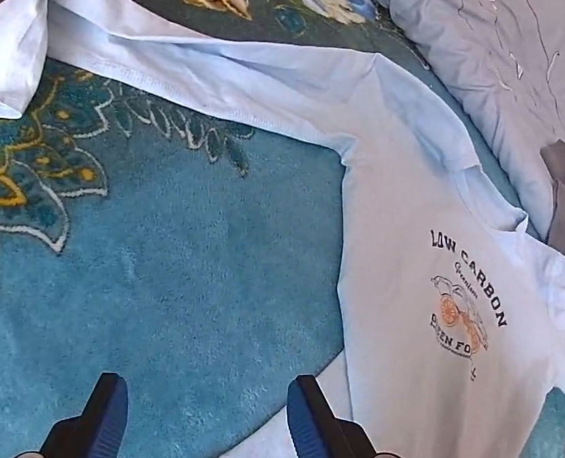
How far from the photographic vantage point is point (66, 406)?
151 mm

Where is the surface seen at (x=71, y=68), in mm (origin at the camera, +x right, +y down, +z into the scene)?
(-126, -104, 224)

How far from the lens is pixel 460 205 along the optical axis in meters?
0.403

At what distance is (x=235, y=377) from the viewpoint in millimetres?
203

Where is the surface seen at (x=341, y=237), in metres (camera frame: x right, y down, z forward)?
(0.041, 0.005, 0.287)

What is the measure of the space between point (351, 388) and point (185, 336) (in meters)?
0.107

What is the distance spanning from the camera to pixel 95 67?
0.231 meters

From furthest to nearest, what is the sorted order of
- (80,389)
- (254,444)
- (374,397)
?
(374,397) → (254,444) → (80,389)

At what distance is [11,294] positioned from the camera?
0.157 meters

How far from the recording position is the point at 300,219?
0.893 ft

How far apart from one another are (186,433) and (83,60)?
22.6 cm

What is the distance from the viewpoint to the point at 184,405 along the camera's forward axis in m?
0.182

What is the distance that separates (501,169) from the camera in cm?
52.3

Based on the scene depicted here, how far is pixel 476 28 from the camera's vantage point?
22.94 inches

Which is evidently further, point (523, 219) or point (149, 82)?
point (523, 219)

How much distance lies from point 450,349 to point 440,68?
0.377 meters

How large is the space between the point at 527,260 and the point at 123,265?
1.523 feet

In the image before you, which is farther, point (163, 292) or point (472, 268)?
point (472, 268)

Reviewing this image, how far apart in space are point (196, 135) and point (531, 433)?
0.430 metres

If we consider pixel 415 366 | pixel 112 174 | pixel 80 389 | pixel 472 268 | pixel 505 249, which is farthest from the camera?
pixel 505 249

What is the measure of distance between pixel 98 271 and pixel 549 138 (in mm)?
746

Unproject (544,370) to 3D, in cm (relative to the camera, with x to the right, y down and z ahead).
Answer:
(31.6, 15.0, 40.2)

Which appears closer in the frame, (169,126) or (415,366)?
(169,126)
